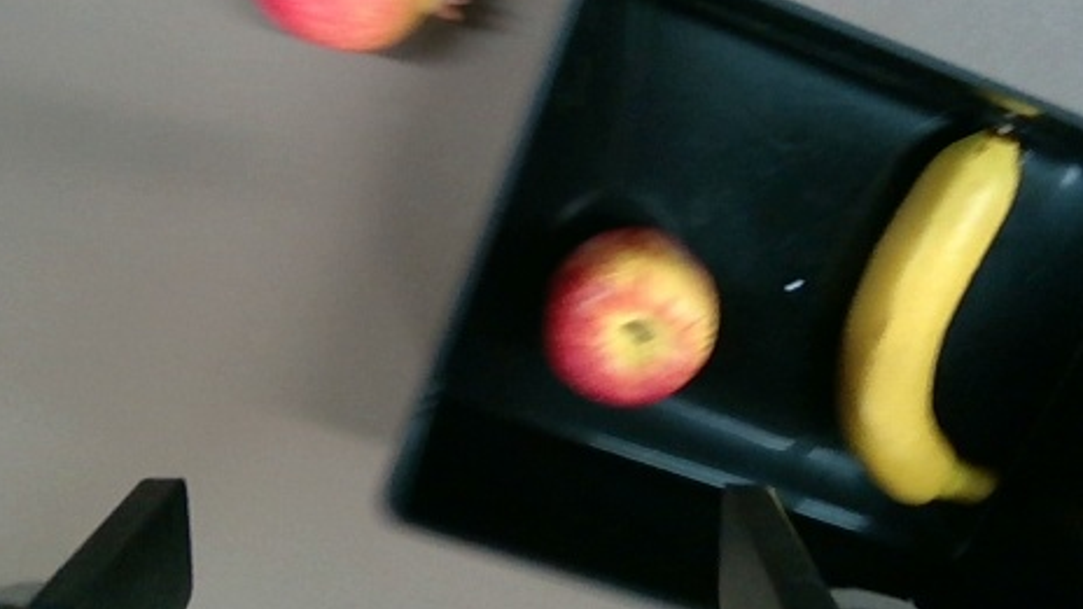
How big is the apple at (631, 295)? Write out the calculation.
True size ~ 7.6 cm
Edges: (631, 227), (631, 404)
Size in the image = 404 - 227 = 177 px
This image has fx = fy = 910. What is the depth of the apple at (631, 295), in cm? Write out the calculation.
Depth = focal length * true size / size in the image = 910 * 7.6 / 177 = 39.1 cm
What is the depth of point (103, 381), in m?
0.457
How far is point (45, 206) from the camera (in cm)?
43.2
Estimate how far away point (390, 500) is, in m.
0.359
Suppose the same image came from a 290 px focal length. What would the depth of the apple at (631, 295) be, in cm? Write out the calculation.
Depth = focal length * true size / size in the image = 290 * 7.6 / 177 = 12.5 cm
